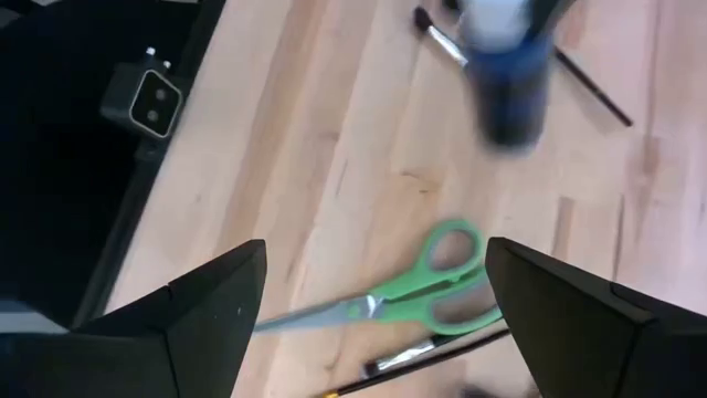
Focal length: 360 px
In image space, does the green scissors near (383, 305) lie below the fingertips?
Yes.
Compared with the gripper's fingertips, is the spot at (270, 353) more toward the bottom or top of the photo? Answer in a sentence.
The spot at (270, 353) is nearer the bottom of the photo than the gripper's fingertips.
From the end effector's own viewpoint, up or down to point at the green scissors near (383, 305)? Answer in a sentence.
I'd say down.
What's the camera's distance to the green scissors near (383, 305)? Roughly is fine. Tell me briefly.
25cm.
